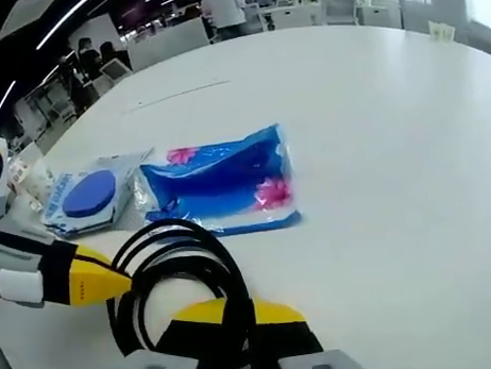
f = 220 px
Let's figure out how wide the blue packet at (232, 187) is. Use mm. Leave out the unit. 127
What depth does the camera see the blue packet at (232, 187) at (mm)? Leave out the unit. 189
